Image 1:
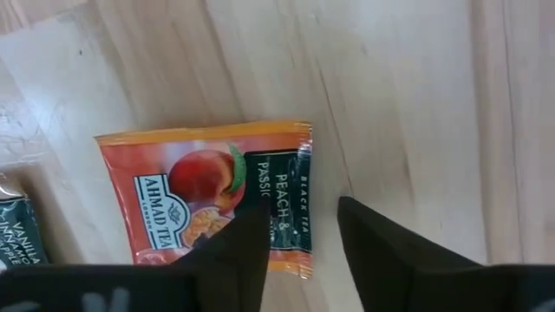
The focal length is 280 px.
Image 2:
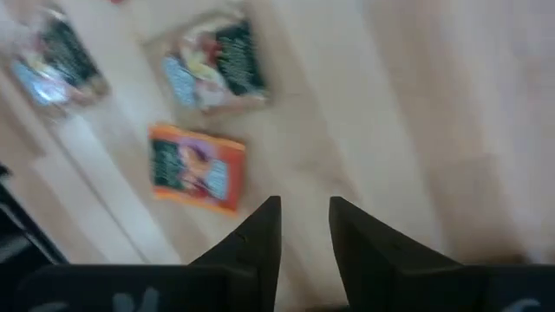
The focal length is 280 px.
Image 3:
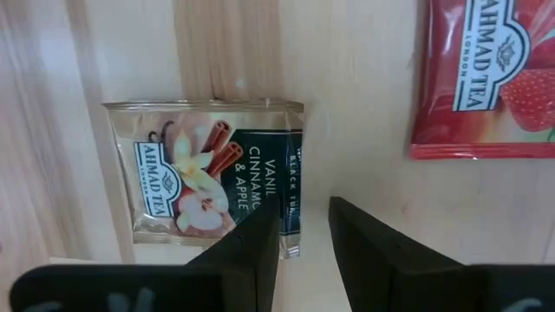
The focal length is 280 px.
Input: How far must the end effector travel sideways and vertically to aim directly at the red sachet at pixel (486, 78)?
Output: Right 0.052 meters, then up 0.049 meters
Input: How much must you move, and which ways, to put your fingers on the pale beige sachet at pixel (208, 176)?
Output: Left 0.038 meters, then up 0.010 meters, then forward 0.005 meters
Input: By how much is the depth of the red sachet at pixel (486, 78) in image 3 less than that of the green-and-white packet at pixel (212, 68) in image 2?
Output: 0.100 meters
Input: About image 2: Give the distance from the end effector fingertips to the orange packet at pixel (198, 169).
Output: 0.134 meters
